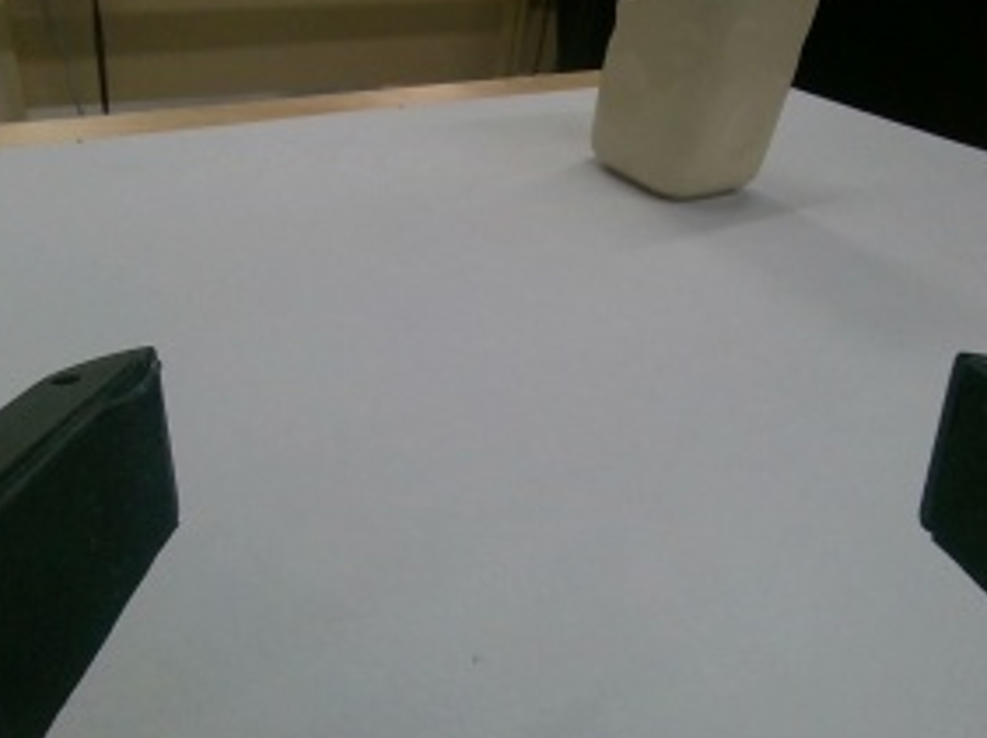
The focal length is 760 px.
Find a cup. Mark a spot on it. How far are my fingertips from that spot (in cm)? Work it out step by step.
Where the fingertips would meet: pixel (536, 381), depth ≈ 11.2 cm
Cup: pixel (712, 19), depth ≈ 36.2 cm
Ahead = object depth − fingertip depth = 36.2 − 11.2 = 25.0 cm
Right of the fingertips ≈ 10.7 cm
Down from the fingertips ≈ -16.9 cm
Distance = √(ahead² + right² + down²) = √(25.0² + 10.7² + (-16.9)²) = 32.0 cm
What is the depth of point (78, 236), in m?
0.308
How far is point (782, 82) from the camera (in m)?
0.402
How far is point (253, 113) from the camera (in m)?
0.502
